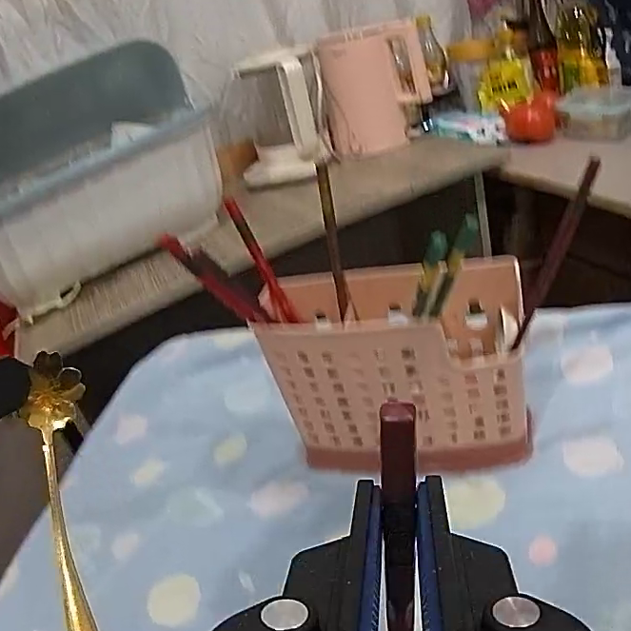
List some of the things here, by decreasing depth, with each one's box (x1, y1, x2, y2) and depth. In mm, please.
1. white electric kettle: [234, 47, 331, 188], 974 mm
2. pink electric kettle: [314, 19, 431, 156], 948 mm
3. pink plastic basket: [252, 257, 532, 473], 418 mm
4. red chopstick: [159, 235, 267, 324], 367 mm

